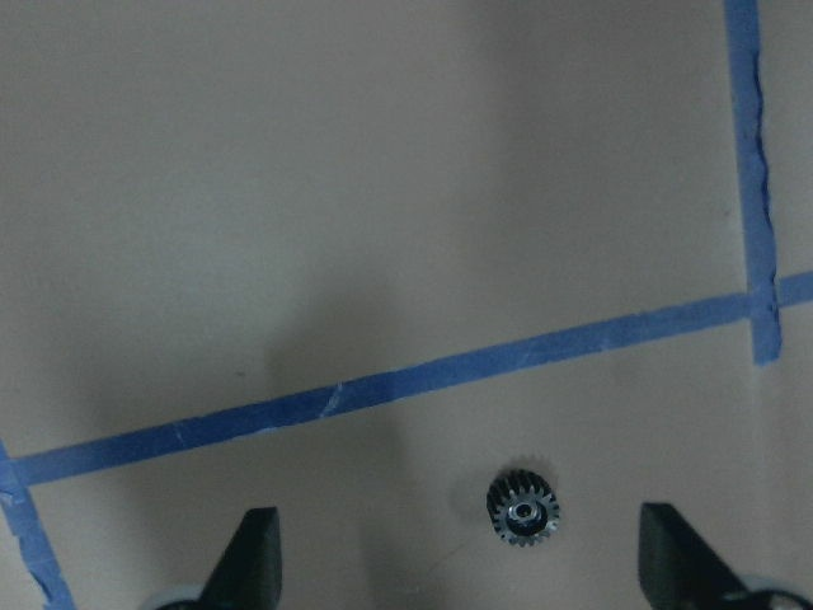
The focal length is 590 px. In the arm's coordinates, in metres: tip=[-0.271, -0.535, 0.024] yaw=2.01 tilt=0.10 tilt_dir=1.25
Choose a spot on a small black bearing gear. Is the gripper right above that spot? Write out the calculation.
Small black bearing gear: pixel (524, 507)
Where the gripper would land: (441, 467)
Error right in the image ≈ 0.026 m
Error up in the image ≈ -0.012 m
Image right, in the arm's axes = (cos(yaw), sin(yaw)) = (cos(2.01), sin(2.01)) = (-0.425, 0.905)
Image up, in the arm's axes = (-sin(yaw), cos(yaw)) = (-0.905, -0.425)
Move = error right · image right + error up · image up = 0.026 · (-0.425, 0.905) + (-0.012) · (-0.905, -0.425) = (0.000, 0.029) m
New position = tip + move = (-0.271, -0.535) + (0.000, 0.029) = (-0.271, -0.506) m
Distance to move = √(0.000² + 0.029²) = 0.029 m
Lined up (within 0.02 m)? 0.029 ≥ 0.02, so no
